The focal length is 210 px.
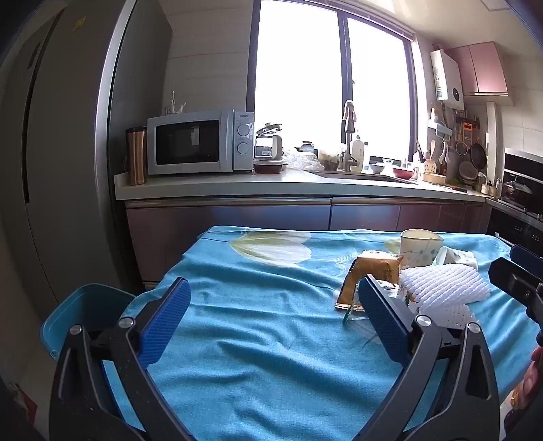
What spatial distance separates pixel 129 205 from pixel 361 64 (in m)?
1.73

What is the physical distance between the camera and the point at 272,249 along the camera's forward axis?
0.39 m

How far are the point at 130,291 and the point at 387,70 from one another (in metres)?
2.20

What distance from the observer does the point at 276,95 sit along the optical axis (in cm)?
118.0

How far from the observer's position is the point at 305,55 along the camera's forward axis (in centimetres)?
110.3

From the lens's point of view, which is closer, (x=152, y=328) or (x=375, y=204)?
(x=152, y=328)

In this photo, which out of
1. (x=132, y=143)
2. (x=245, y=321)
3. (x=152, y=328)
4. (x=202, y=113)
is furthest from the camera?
(x=202, y=113)

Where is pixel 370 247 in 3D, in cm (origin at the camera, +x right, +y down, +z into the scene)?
(19.8, 5.9, 39.6)

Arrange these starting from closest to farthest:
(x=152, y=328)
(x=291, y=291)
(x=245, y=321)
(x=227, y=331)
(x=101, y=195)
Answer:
(x=152, y=328)
(x=227, y=331)
(x=245, y=321)
(x=291, y=291)
(x=101, y=195)

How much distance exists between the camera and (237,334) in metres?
0.19

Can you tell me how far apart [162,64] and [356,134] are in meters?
1.25

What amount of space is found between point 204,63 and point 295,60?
1.983 feet

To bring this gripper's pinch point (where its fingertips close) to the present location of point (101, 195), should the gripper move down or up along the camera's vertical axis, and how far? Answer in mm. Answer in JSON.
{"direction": "up", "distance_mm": 110}

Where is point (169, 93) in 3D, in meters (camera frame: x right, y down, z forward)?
(-0.600, -0.719, 0.932)

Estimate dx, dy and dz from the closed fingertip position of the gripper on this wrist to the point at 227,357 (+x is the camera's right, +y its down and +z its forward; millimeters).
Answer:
(-44, 98, 36)

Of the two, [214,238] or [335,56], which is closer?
[214,238]

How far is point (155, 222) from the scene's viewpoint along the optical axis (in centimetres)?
61.9

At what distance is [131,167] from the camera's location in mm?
583

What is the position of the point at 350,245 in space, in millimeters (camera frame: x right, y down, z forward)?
(156, 53, 406)

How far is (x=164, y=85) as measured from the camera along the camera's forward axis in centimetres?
90.8

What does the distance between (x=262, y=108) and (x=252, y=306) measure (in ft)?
4.10

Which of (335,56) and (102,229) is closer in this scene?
(102,229)

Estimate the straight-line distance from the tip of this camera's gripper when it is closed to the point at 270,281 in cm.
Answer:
16.8

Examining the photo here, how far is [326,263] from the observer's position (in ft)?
1.15

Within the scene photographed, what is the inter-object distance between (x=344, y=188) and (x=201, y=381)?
691 millimetres

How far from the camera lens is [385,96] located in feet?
4.21

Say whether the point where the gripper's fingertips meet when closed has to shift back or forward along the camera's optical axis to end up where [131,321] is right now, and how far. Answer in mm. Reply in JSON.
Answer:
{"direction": "back", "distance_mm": 67}
